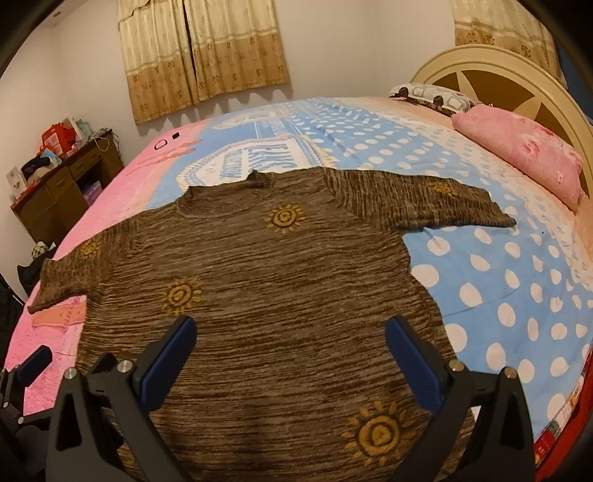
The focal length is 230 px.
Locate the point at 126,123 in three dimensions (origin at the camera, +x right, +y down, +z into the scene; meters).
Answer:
(-1.591, -1.264, 1.500)

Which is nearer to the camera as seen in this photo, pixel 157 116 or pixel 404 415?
pixel 404 415

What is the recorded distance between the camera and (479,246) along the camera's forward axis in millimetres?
208

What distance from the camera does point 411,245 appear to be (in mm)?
227

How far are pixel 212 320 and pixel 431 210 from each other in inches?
11.79

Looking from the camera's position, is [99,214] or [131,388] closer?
[131,388]

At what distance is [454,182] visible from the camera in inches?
11.99

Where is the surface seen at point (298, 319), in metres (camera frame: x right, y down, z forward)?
(0.007, 0.055, 0.185)

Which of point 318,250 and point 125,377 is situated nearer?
point 125,377

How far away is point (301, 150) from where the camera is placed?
46.2 centimetres

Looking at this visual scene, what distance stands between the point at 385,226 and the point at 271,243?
13.4 cm

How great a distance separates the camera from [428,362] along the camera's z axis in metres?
0.07

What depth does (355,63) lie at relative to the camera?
1.53 metres

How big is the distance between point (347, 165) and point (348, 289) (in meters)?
0.27

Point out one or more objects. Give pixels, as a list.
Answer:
- pink pillow (519, 148)

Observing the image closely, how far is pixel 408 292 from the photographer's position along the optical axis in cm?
18.3

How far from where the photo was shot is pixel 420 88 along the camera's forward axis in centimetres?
85.5

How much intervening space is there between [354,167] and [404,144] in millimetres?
218
